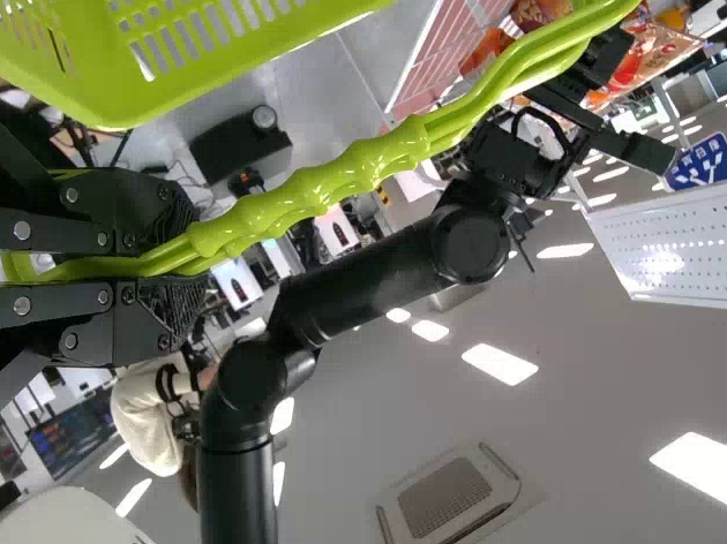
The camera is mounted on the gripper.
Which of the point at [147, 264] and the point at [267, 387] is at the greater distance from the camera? The point at [267, 387]
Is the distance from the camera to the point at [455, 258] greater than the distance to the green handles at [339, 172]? Yes
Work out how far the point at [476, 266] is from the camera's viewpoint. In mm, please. 417 mm
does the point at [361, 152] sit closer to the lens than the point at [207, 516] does Yes
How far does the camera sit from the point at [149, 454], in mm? 1790 mm
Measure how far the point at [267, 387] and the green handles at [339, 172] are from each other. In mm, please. 304 mm
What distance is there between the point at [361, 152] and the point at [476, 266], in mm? 277 mm
